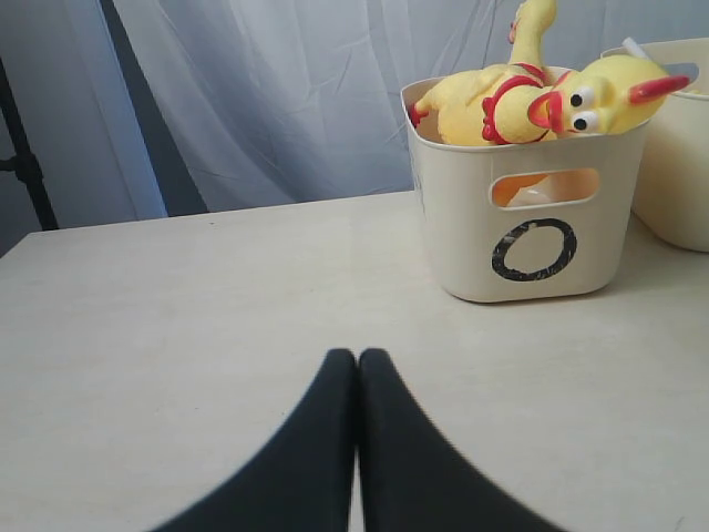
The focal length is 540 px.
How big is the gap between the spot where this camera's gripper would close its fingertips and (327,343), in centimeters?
32.8

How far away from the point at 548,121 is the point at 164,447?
12.26 inches

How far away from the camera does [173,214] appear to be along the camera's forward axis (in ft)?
3.42

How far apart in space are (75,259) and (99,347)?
0.20 m

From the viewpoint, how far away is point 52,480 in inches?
13.81

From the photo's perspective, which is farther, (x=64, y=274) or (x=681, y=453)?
(x=64, y=274)

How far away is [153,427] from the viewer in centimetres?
38.2

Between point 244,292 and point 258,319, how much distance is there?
0.172 feet

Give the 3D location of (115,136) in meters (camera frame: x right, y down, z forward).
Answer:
(-0.433, -0.191, 1.002)

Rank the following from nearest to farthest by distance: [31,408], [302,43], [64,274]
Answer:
[31,408], [64,274], [302,43]

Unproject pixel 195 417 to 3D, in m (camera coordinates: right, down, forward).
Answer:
(-0.111, 0.124, 0.386)

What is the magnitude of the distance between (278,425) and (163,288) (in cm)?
23.9

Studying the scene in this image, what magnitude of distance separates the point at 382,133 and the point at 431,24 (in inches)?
6.56

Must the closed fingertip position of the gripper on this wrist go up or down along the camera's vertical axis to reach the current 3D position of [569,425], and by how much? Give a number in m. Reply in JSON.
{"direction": "down", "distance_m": 0.083}

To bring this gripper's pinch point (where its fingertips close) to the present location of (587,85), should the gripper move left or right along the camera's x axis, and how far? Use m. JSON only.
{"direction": "right", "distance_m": 0.105}

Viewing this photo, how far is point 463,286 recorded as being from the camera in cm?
46.0

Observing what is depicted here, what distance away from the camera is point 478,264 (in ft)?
1.45

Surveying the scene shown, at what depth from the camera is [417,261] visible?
0.54 metres

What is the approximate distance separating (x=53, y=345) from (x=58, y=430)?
11.6cm

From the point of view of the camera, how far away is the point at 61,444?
14.84 inches

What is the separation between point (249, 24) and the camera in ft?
2.53

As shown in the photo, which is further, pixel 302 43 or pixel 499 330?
pixel 302 43

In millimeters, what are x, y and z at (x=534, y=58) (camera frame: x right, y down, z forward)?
(189, -191, 573)

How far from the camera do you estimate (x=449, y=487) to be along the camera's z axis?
0.07 metres

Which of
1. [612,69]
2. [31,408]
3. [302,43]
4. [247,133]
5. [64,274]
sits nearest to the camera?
[612,69]

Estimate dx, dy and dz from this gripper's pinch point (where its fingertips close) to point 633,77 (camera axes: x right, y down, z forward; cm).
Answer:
(12.3, -10.5, 12.7)
